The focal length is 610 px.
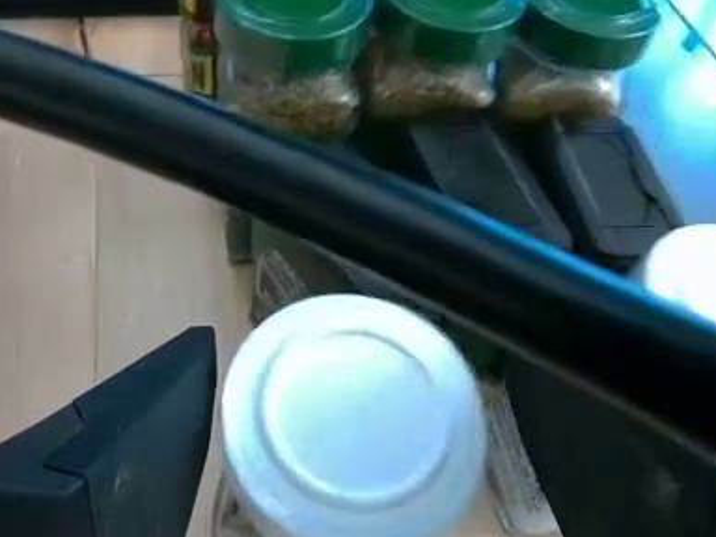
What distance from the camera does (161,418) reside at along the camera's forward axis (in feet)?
0.25

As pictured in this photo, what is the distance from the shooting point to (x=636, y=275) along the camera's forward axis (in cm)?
13.2

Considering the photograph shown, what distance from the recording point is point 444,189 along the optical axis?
167mm

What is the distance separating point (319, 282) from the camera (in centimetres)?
16.2

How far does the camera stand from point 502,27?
0.17 metres

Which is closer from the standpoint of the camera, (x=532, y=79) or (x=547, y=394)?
(x=547, y=394)

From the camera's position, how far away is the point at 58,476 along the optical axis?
5.6cm

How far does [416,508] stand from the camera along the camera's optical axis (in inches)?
3.47

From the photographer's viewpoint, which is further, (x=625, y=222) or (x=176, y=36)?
(x=176, y=36)

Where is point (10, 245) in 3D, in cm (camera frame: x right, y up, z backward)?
(-16.8, 1.1, -27.7)

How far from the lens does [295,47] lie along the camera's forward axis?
0.16m

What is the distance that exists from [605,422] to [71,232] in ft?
0.90

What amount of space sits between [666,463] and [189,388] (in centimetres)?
6.0

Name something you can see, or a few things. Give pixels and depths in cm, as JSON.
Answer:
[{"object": "white-capped spice jar", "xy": [351, 424], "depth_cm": 9.3}]

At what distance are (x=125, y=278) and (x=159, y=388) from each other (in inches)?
8.59

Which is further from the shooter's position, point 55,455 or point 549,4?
point 549,4

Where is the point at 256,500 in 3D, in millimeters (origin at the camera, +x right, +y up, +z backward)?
(-14, -33, -85)
